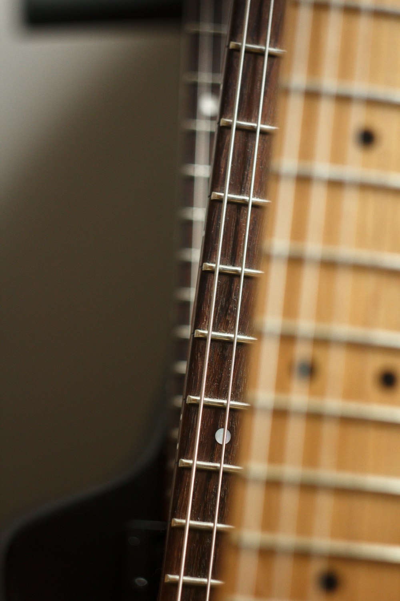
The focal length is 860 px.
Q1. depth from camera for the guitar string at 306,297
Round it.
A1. about 0.25 m

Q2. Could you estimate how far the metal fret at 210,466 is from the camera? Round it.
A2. about 0.26 m

